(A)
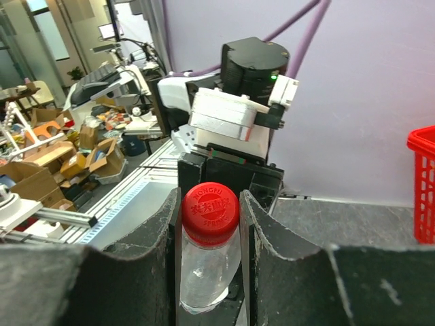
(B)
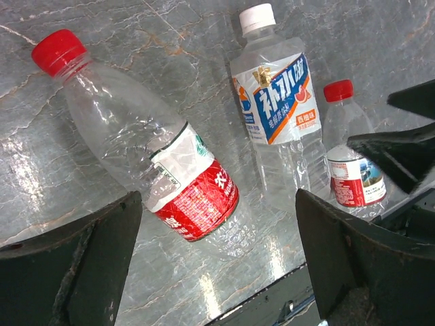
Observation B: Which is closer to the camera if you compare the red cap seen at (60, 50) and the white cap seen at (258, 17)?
the red cap
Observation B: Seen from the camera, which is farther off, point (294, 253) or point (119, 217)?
point (294, 253)
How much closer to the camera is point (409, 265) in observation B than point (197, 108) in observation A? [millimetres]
115mm
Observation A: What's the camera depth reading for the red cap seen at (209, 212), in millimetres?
107mm
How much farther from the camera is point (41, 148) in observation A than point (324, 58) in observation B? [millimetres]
2271mm
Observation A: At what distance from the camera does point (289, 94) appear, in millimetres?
169mm
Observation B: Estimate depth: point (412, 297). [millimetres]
61mm
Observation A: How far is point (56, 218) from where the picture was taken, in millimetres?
828mm
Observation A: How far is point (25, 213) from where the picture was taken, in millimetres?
831mm
